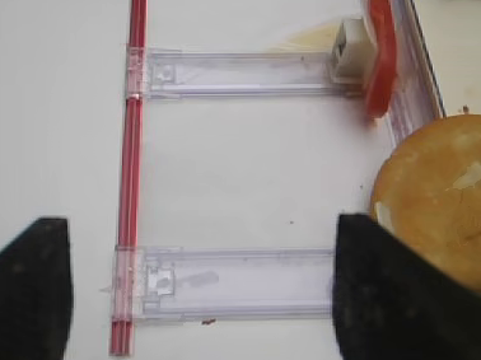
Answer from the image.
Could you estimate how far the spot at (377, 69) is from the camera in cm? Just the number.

35.0

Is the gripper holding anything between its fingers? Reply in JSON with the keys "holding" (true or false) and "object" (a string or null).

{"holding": false, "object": null}

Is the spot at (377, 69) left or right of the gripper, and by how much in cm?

10.1 right

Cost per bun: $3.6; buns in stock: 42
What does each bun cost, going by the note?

Each bun costs $3.6.

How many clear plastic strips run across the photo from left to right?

There are two clear plastic strips running across.

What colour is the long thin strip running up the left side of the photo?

The long thin strip on the left is red.

